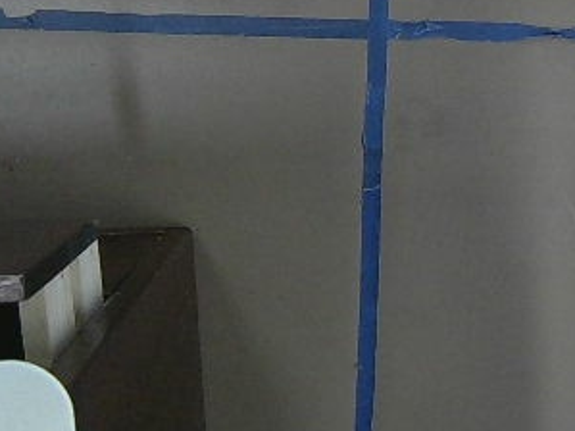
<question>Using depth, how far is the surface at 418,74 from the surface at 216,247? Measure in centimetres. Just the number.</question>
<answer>14.3</answer>
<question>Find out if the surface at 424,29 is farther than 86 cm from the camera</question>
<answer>No.</answer>
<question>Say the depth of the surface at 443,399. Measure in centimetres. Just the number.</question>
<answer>50.0</answer>
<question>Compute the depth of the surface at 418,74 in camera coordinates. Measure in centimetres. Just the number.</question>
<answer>45.8</answer>
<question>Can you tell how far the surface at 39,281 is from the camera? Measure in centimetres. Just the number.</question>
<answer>30.8</answer>
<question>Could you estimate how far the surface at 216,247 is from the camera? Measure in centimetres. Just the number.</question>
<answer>48.9</answer>
